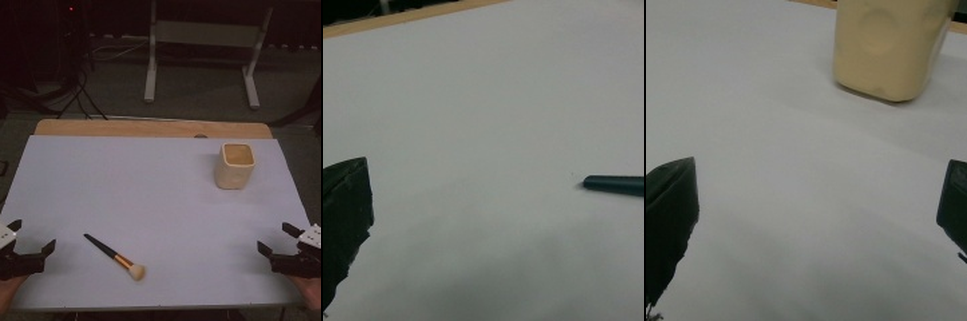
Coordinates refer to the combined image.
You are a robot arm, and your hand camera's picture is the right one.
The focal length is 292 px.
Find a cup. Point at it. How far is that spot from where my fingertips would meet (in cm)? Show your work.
Where the fingertips would meet: at (811, 177), depth ≈ 11.2 cm
Cup: at (889, 47), depth ≈ 22.5 cm
Forward = object depth − fingertip depth = 22.5 − 11.2 = 11.3 cm
Right of the fingertips ≈ 7.0 cm
Down from the fingertips ≈ -9.4 cm
Straight-line distance = √(forward² + right² + down²) = √(11.3² + 7.0² + (-9.4)²) = 16.3 cm
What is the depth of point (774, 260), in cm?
16.5
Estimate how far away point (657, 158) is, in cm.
22.4
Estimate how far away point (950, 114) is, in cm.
25.4
